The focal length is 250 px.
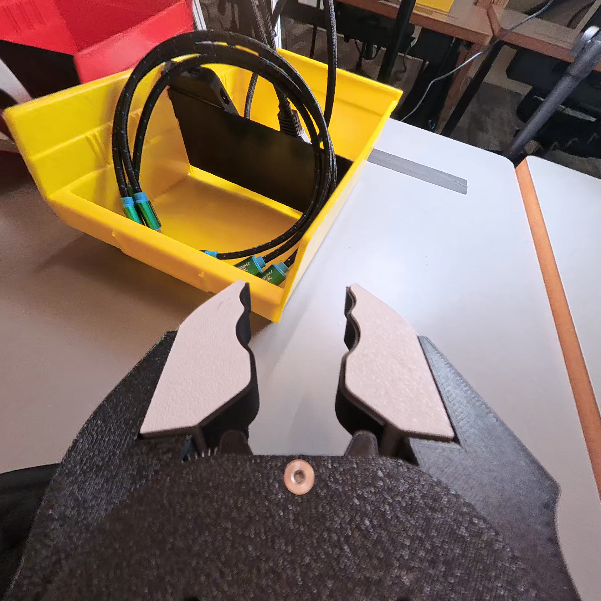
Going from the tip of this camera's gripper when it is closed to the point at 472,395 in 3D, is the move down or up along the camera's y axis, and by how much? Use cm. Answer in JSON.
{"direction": "down", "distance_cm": 3.5}

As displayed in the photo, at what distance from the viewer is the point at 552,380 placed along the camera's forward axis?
0.232 m

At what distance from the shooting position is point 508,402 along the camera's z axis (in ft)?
0.703

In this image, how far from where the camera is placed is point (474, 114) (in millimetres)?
2594

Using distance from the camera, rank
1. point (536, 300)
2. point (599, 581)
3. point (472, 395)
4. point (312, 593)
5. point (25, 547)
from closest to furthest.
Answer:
point (312, 593) → point (472, 395) → point (25, 547) → point (599, 581) → point (536, 300)

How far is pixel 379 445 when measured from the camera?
0.067 m

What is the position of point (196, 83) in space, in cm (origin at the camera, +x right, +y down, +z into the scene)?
(-9.1, -19.1, 22.2)

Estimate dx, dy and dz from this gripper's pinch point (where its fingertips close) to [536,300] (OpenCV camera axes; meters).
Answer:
(0.268, 0.008, 0.142)

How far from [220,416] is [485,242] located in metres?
0.387

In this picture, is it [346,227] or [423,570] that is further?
[346,227]

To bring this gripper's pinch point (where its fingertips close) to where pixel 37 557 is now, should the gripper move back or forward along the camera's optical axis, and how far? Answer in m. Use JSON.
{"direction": "back", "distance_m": 0.102}

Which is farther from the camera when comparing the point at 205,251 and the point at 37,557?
the point at 205,251

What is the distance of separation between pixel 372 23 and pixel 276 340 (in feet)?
5.556

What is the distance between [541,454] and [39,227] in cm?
47.3

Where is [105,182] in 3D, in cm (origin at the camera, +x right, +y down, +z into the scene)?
(-17.2, -10.4, 22.3)

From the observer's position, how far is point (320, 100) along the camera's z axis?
0.317 meters

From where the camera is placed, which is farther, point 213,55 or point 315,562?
point 213,55

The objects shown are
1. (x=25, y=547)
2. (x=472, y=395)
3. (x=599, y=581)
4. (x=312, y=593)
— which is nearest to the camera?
(x=312, y=593)

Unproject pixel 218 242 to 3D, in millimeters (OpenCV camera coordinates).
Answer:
(-84, -59, 259)

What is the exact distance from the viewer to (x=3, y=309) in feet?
0.635

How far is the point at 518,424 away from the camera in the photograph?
8.07 inches

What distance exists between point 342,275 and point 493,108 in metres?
3.881

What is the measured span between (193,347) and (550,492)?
10.26 inches

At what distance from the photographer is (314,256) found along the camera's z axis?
0.269m

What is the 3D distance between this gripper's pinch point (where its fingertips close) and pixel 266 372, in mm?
88

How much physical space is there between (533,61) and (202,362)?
5.868 ft

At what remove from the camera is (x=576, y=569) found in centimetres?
16.0
